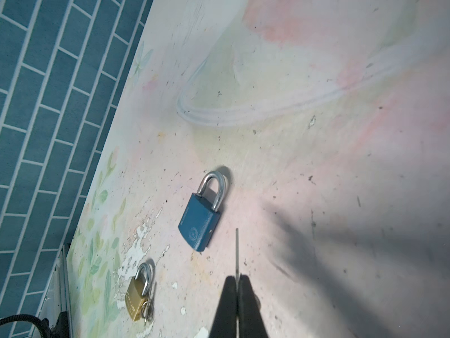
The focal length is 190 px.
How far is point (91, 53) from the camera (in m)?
0.46
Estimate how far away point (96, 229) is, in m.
0.38
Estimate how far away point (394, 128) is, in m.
0.10
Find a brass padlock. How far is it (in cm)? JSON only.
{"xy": [137, 293], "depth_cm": 20.8}
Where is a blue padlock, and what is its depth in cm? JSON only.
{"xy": [199, 220], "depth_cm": 16.0}
